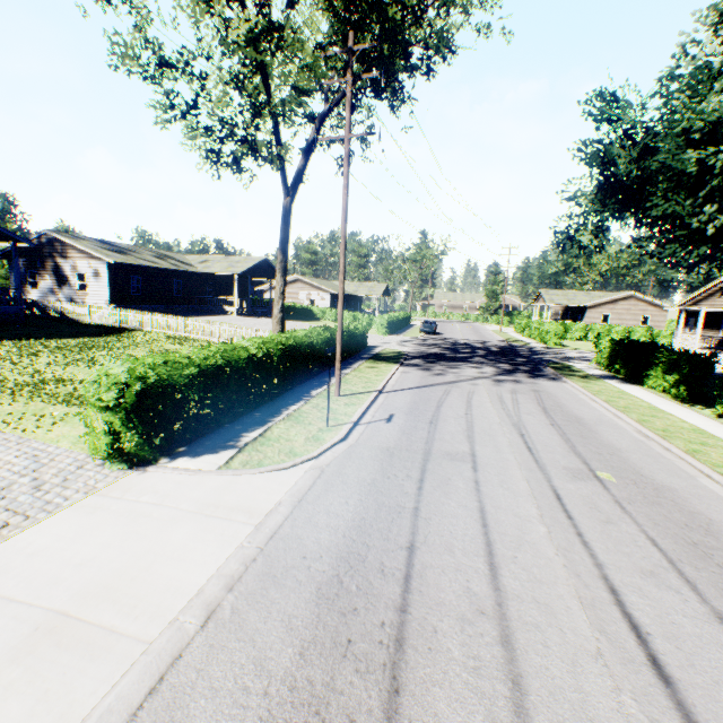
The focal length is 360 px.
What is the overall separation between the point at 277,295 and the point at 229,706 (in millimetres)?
17050

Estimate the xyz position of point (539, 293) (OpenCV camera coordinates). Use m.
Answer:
(29.33, -11.27, 59.59)

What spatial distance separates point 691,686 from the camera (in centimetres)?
368

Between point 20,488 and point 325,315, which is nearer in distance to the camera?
point 20,488

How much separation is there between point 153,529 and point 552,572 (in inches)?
236

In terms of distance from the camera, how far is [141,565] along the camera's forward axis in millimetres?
4863

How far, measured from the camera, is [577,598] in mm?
4738

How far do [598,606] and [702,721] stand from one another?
1.29 m

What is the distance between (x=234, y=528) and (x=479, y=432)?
7.51 metres

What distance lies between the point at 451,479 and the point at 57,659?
6.49 metres

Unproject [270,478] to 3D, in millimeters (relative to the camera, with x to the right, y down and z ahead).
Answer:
(-1853, 2383, 7367)

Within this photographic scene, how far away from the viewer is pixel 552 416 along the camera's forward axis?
12.8m

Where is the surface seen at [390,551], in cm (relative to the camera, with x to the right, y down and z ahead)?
(43, 285, 542)

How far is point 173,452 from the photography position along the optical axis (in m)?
8.21

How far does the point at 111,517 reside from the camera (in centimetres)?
585

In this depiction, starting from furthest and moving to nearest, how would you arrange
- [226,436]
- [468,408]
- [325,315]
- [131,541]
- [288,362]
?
[325,315]
[288,362]
[468,408]
[226,436]
[131,541]

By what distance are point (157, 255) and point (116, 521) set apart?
36878 mm

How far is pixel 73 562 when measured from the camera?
4.86m

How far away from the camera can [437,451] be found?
9.25 meters

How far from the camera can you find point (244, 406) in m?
11.1

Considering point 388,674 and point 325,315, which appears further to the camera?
point 325,315

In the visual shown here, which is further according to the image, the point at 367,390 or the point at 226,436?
the point at 367,390

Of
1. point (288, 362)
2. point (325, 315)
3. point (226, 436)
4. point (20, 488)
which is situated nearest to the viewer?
point (20, 488)
